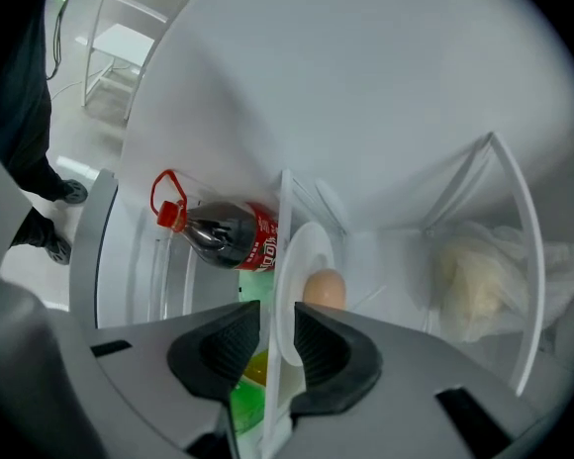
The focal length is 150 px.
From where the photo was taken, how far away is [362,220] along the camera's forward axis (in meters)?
0.276

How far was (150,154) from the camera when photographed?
11.8cm

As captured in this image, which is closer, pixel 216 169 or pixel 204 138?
pixel 204 138

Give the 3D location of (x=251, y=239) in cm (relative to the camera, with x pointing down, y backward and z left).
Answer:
(1.3, -18.7, 4.5)

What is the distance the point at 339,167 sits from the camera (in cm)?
14.2

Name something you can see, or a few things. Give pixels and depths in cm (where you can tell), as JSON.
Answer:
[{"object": "pale bag", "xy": [481, 277]}, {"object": "cola bottle", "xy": [226, 237], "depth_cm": 17.3}, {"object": "plate", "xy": [306, 250]}]

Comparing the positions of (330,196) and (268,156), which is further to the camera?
(330,196)

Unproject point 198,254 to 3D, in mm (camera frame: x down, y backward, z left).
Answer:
(33, -176, 116)

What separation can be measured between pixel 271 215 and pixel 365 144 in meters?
0.175

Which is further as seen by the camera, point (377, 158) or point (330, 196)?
point (330, 196)

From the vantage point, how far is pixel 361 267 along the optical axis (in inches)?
13.48

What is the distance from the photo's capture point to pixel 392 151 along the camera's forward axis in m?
0.111

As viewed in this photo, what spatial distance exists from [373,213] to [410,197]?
0.071 metres

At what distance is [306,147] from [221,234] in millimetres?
133

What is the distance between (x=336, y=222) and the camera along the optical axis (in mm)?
298

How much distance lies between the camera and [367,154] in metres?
0.120

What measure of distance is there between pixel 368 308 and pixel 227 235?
352 mm

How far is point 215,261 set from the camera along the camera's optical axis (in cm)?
17.8
